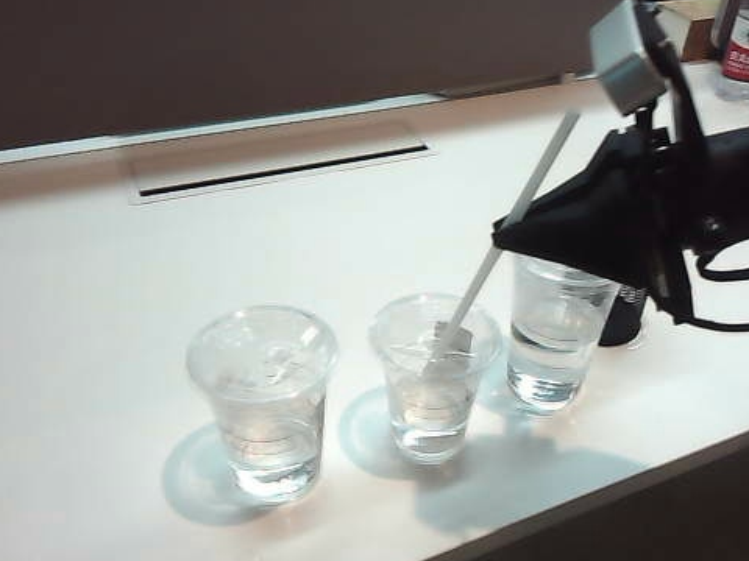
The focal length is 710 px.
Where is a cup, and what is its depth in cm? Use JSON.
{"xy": [261, 362], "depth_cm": 45.6}
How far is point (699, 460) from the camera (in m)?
0.586
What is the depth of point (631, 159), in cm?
36.5
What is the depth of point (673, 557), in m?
1.345
